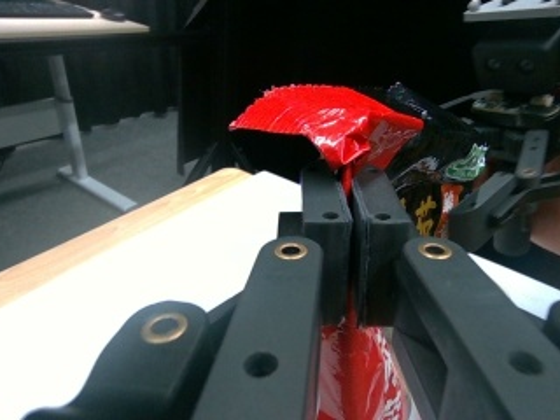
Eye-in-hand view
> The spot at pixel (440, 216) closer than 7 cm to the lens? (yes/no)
no
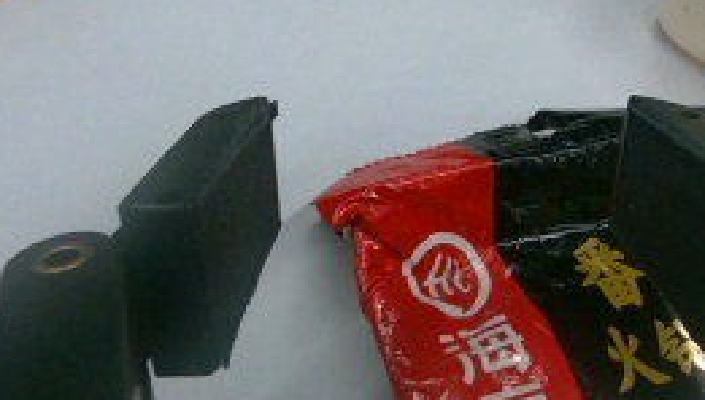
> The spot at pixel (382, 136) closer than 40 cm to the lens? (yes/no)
yes
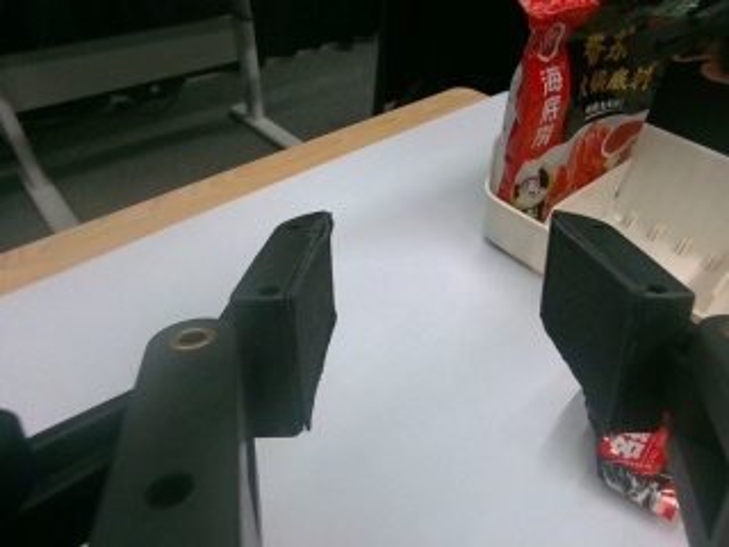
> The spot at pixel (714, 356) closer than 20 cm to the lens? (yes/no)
yes
